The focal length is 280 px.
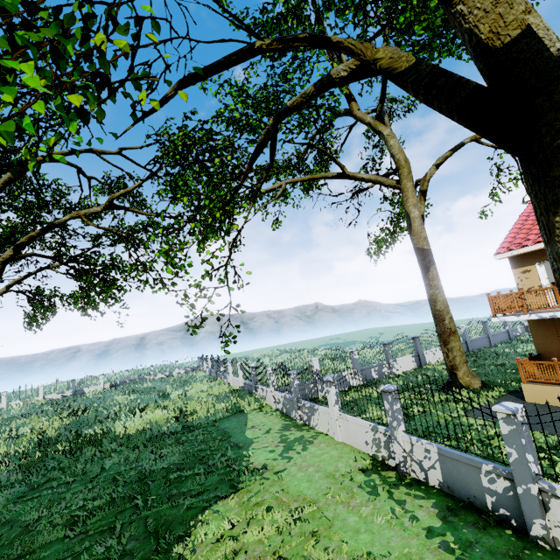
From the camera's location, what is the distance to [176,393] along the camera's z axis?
26062mm

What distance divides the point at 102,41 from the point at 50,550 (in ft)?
35.3

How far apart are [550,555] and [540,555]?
183 millimetres

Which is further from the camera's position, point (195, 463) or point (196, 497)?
point (195, 463)

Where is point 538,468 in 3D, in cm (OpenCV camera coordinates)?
(501, 366, 543)

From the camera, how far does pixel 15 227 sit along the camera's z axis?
714 inches

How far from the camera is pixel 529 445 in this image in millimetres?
5469

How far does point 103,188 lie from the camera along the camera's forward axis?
30.0 metres

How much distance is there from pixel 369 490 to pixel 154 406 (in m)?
17.0

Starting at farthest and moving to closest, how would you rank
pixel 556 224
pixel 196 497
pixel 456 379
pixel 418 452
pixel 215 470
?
pixel 456 379
pixel 215 470
pixel 196 497
pixel 418 452
pixel 556 224

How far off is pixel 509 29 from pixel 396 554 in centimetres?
794

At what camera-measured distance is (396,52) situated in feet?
11.6

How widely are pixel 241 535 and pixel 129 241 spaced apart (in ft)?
41.2

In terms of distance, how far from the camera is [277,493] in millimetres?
7906

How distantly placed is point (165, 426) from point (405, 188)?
1893 centimetres

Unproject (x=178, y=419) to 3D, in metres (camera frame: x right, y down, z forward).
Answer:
(-6.06, 8.37, 16.80)

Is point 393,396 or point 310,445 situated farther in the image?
point 310,445

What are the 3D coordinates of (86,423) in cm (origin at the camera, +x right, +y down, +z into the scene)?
(-1196, 888, 1728)

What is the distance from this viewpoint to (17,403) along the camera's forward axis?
3275 cm

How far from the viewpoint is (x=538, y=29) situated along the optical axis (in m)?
2.45

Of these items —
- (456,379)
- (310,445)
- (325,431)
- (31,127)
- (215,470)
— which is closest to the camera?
(31,127)

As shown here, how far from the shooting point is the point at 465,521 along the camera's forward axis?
5.91 m

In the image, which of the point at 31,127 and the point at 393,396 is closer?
the point at 31,127
